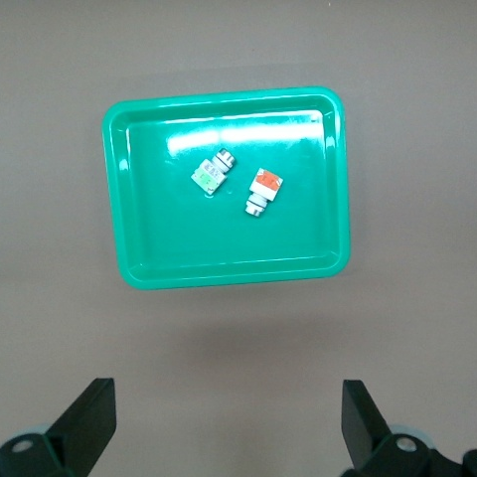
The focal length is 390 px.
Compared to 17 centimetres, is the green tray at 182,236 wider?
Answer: yes
